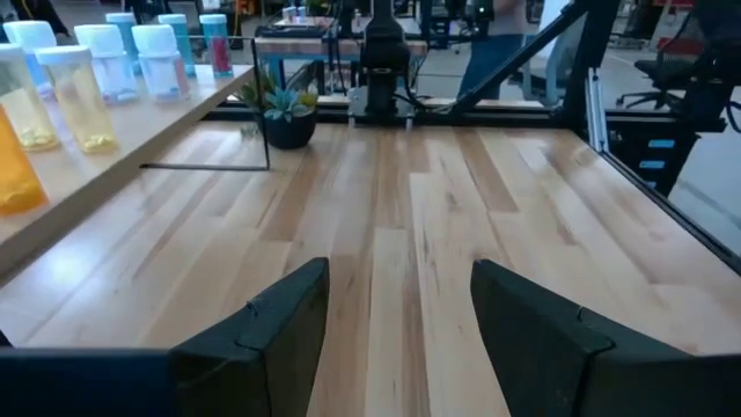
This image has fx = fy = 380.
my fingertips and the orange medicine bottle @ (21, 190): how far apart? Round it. I'd put it at 20 centimeters.
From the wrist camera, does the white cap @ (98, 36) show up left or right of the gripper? Left, judging by the image.
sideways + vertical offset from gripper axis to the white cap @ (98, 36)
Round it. Shift 24 centimeters left and 9 centimeters up.
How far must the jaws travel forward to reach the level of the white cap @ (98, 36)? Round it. 25 centimeters more.
